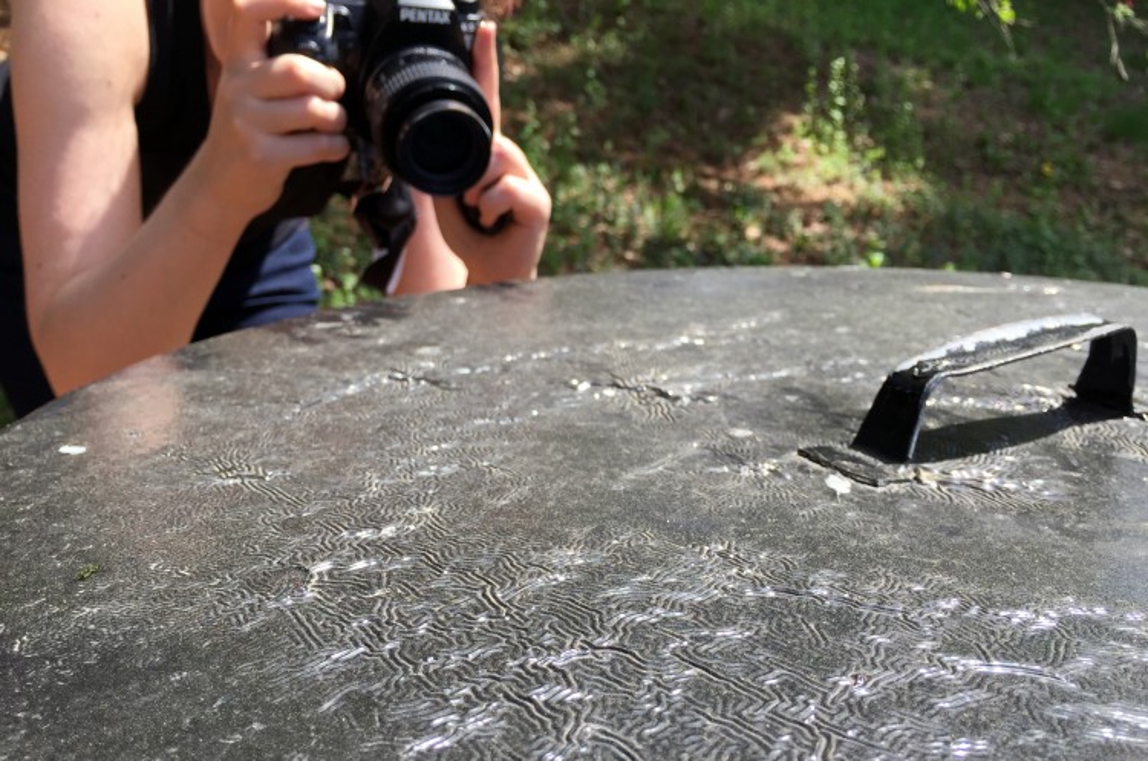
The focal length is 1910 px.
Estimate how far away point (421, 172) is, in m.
1.01
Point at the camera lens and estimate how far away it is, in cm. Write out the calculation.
Position in the image: (430, 120)
Opposite edges: (398, 52), (461, 192)
Size in pixels = sqrt((461 - 398)^2 + (192 - 52)^2) = 154 px
Physical size: about 8.0 cm
Distance from the camera = focal length * physical size / size in pixels = 1910 * 8.0 / 154 = 99.2 cm
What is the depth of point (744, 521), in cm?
77.8
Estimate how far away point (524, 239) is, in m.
1.18
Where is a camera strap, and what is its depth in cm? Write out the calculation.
Position in the image: (386, 230)
Opposite edges: (381, 291), (392, 179)
Size in pixels = sqrt((392 - 381)^2 + (291 - 179)^2) = 113 px
Physical size: about 7.0 cm
Distance from the camera = focal length * physical size / size in pixels = 1910 * 7.0 / 113 = 118.3 cm
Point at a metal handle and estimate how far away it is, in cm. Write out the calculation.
Position in the image: (997, 352)
Opposite edges: (865, 417), (1134, 337)
Size in pixels = sqrt((1134 - 865)^2 + (417 - 337)^2) = 281 px
Physical size: about 12.6 cm
Distance from the camera = focal length * physical size / size in pixels = 1910 * 12.6 / 281 = 85.6 cm
